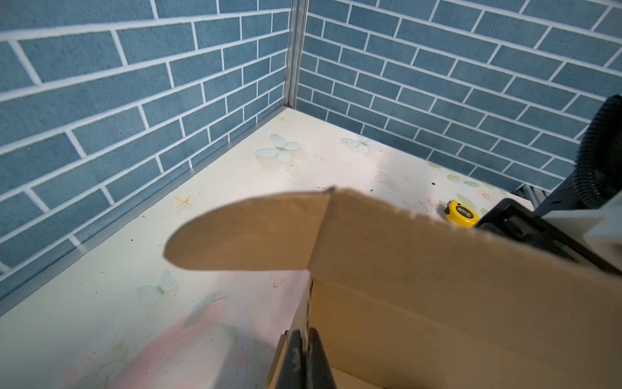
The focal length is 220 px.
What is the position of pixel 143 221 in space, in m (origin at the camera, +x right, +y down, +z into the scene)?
(-0.251, 0.012, 0.344)

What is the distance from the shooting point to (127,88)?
0.295 meters

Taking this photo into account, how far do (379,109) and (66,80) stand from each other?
65.5 centimetres

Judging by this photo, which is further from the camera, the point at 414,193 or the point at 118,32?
the point at 414,193

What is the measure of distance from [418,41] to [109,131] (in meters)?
0.653

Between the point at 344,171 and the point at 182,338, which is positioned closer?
the point at 182,338

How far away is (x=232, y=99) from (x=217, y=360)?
1.549ft

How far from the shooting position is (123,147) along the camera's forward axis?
32.1cm

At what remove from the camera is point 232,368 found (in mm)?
241

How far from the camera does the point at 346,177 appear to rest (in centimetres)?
49.9

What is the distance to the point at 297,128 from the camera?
60.9 centimetres

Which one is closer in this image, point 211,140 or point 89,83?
point 89,83

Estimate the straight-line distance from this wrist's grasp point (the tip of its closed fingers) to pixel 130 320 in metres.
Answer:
0.269

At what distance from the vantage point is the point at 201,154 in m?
0.473

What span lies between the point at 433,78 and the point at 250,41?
0.457 m

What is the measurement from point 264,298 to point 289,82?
0.630m

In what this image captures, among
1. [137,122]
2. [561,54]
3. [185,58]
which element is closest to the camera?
[137,122]

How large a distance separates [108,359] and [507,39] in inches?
33.23

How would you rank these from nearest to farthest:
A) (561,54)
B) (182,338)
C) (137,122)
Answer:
(182,338)
(137,122)
(561,54)

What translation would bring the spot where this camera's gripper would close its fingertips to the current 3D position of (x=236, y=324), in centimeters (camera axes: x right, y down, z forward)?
(-8.1, 7.8, 17.7)

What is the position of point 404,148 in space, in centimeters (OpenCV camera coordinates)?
(32.0, -18.8, 68.6)

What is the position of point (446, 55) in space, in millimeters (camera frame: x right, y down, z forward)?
(345, -350, 520)

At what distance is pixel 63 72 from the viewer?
234mm

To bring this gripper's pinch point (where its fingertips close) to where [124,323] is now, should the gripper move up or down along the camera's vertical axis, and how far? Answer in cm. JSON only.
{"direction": "down", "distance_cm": 6.9}

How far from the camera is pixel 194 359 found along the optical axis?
0.793 feet

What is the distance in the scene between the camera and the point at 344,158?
550 mm

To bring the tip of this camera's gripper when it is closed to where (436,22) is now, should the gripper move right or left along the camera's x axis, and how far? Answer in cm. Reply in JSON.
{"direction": "right", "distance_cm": 30.4}
